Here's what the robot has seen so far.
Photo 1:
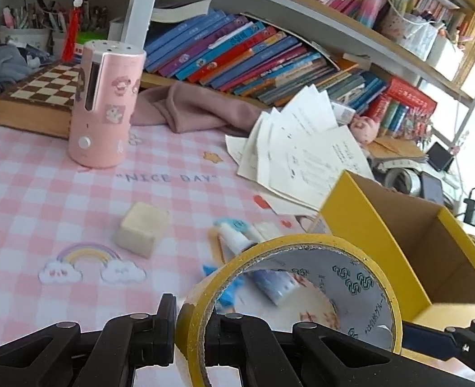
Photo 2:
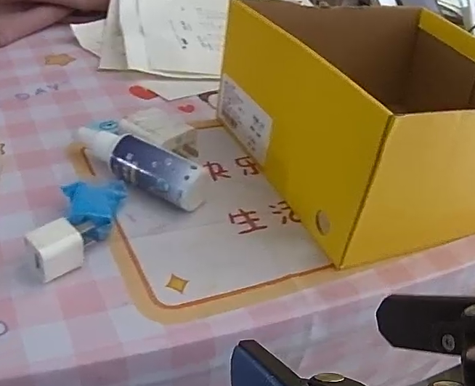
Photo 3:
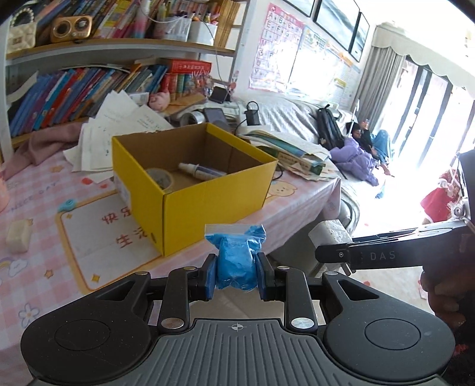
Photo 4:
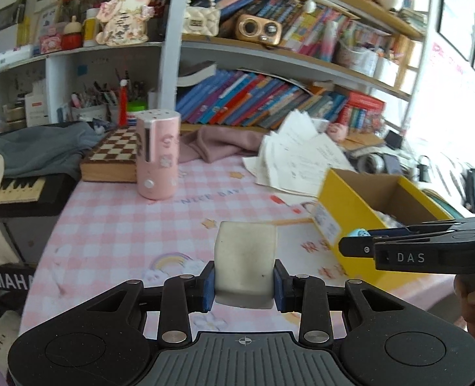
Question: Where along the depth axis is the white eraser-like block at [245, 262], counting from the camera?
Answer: Approximately 5.3 inches

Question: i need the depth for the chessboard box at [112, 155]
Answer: Approximately 19.8 inches

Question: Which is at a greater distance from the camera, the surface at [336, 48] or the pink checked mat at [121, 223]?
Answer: The surface at [336, 48]

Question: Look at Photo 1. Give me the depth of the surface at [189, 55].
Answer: Approximately 28.5 inches

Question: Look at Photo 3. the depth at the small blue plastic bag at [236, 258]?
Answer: Approximately 5.2 inches

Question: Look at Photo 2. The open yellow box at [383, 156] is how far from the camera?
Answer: Approximately 12.4 inches

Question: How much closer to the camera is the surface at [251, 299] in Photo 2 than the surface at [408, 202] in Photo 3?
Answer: 88.0 inches

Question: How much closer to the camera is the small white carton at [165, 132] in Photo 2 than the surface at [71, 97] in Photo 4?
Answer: 9.5 inches

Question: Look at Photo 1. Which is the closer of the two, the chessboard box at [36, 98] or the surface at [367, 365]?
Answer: The surface at [367, 365]

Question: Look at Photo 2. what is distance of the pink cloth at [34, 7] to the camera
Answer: Approximately 25.6 inches

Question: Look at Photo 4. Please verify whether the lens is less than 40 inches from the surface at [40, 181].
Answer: Yes

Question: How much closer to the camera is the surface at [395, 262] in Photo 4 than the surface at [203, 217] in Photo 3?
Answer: 8.2 inches

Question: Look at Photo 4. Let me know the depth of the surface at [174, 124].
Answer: Approximately 16.2 inches

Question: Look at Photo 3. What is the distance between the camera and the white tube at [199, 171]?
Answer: Approximately 19.3 inches

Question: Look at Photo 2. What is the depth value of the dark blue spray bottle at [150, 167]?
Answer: Approximately 15.1 inches

